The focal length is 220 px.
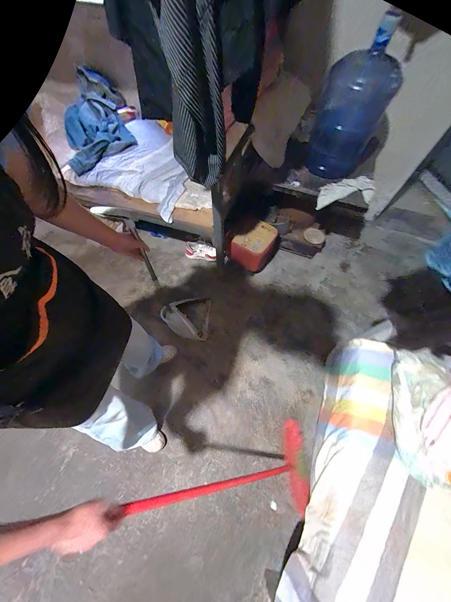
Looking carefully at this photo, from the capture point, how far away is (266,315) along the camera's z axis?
137.5 cm

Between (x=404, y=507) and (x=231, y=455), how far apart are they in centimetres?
66.4

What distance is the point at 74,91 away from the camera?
134.2cm

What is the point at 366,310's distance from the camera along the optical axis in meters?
1.316

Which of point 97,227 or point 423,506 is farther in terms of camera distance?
point 423,506

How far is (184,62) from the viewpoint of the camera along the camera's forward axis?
1.566ft

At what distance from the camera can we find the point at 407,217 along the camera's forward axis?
1.456 metres

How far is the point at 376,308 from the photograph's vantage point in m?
1.295

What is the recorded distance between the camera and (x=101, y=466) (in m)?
1.014

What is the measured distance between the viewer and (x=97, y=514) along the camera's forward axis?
1.315ft

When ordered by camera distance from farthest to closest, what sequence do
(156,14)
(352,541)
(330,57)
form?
1. (330,57)
2. (352,541)
3. (156,14)

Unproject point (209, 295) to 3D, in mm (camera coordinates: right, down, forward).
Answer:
(-107, -37, 1434)

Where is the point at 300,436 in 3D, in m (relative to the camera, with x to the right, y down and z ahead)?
(0.362, 0.654, 1.044)

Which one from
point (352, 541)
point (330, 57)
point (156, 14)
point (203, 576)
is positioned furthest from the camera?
point (203, 576)

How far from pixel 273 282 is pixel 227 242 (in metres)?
0.404

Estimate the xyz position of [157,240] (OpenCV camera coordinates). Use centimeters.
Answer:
(-49.7, -43.7, 157.6)

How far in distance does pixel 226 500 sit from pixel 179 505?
0.215m

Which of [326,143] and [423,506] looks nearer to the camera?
[423,506]

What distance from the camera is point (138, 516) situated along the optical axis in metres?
0.958

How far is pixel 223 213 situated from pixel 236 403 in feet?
3.151

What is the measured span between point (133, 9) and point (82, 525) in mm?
991

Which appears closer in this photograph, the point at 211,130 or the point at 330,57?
the point at 211,130

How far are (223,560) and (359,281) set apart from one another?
5.143ft
